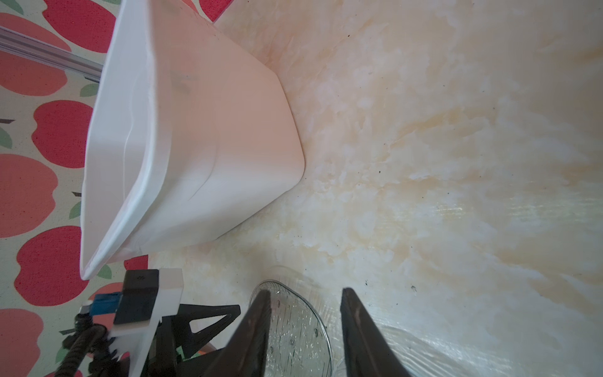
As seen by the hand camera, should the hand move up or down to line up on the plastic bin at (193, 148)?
Up
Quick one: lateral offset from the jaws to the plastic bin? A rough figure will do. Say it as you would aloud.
Left: eighty-three millimetres
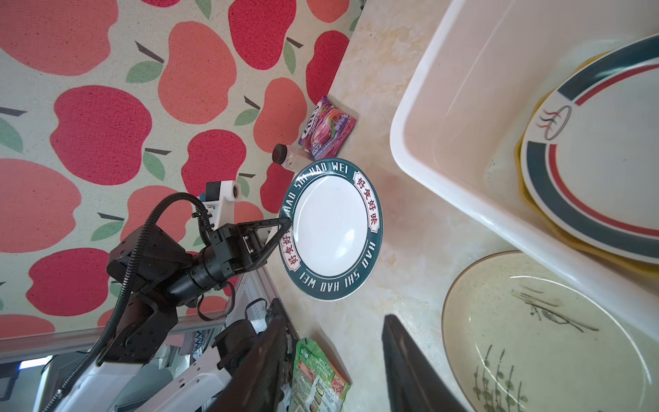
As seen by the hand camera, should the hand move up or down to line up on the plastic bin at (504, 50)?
Up
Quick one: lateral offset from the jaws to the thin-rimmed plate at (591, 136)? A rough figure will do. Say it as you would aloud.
Right: two hundred forty-five millimetres
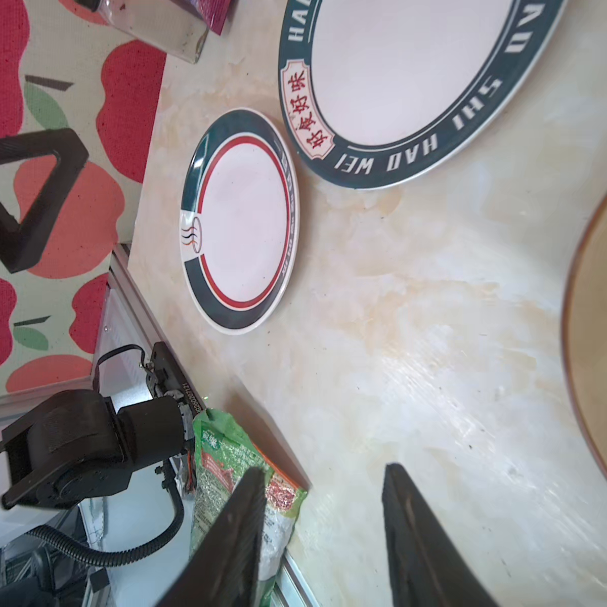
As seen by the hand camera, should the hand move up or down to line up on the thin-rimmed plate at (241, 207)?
Up
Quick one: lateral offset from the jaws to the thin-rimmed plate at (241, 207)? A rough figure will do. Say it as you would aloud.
Left: seventy-four millimetres
